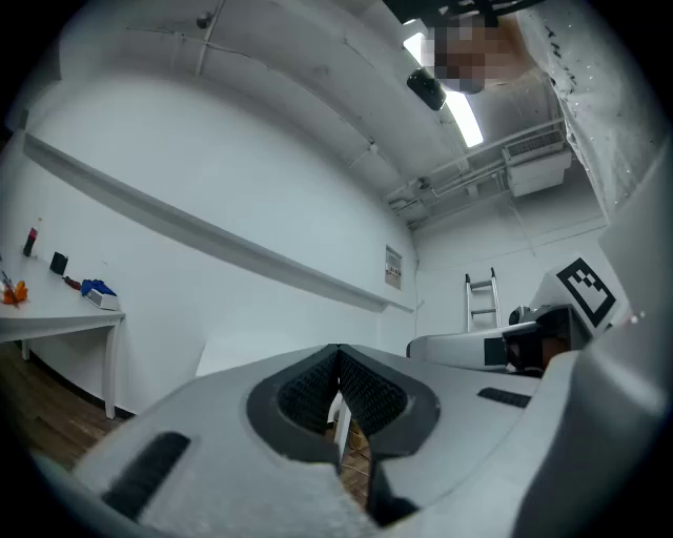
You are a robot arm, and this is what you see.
<question>Estimate how far from the lens the ladder seen at x=478, y=298 is.</question>
<answer>1.65 m</answer>
<question>Distance of the ladder seen at x=478, y=298 relative to pixel x=370, y=170?</question>
<answer>2.32 m</answer>
<question>Depth-wise, pixel x=324, y=230 or pixel x=370, y=170: which comes first?</question>
<answer>pixel x=324, y=230</answer>
